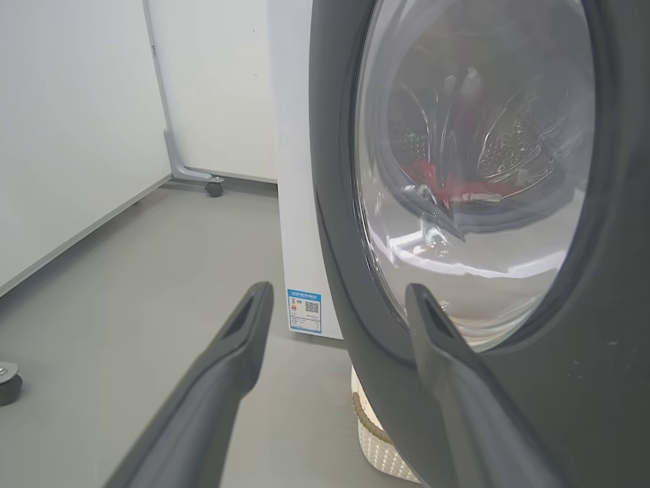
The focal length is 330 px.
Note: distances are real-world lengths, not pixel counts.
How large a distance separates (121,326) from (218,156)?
63.6 cm

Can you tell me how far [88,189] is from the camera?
0.863m

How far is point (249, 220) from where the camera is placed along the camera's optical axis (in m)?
1.045

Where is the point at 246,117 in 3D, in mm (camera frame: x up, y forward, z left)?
(387, 1023, 239)

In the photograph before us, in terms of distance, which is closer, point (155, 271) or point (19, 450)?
point (19, 450)

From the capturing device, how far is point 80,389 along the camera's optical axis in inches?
22.40

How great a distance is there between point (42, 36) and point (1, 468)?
2.572 ft

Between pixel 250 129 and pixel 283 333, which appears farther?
pixel 250 129

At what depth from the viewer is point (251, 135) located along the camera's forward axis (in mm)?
1053

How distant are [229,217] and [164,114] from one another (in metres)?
0.403

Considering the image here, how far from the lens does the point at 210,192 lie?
1.174 meters

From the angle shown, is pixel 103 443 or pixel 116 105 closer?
pixel 103 443

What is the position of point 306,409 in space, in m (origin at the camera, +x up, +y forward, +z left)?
(-0.274, 0.553, 0.029)

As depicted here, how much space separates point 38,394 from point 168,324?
0.227 meters

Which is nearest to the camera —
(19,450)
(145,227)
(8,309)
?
(19,450)

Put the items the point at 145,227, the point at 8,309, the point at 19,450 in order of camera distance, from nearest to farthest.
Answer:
the point at 19,450
the point at 8,309
the point at 145,227

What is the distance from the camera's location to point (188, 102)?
1044mm

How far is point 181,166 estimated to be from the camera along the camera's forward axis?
1.172m

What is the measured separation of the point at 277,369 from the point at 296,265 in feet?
0.665

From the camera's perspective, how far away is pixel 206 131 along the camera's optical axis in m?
1.085

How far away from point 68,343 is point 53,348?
0.024m

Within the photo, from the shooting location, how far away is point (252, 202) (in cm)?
114.6

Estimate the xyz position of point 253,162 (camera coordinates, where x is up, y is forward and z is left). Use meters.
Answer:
(0.268, 1.106, 0.232)
